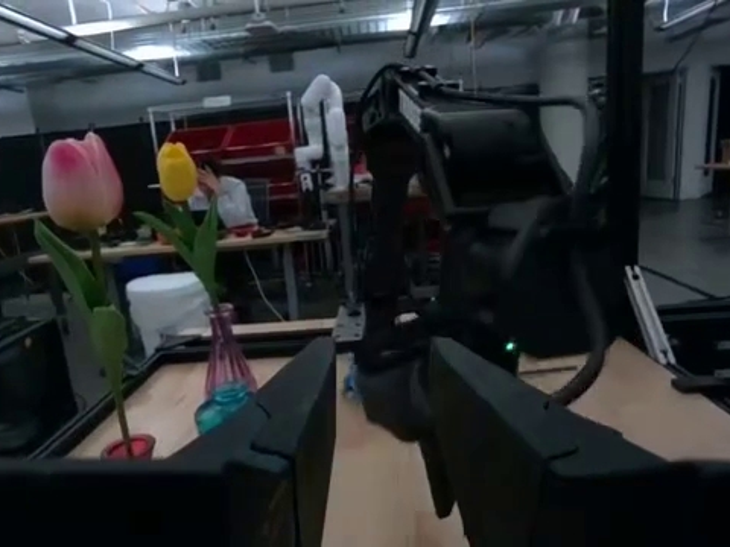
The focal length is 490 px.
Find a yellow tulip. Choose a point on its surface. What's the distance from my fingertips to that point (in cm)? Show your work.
Where the fingertips would meet: at (390, 363), depth: about 11.0 cm
Yellow tulip: at (175, 161), depth: about 46.5 cm
Ahead = object depth - fingertip depth = 46.5 - 11.0 = 35.5 cm
Right of the fingertips: about -17.1 cm
Down from the fingertips: about -12.9 cm
Distance = sqrt(ahead^2 + right^2 + down^2) = sqrt(35.5^2 + (-17.1)^2 + (-12.9)^2) = 41.5 cm
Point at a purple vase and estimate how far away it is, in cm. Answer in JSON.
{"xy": [228, 363], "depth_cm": 57.3}
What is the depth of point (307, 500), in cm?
6.9
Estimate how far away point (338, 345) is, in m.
0.79
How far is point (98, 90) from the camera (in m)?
5.02
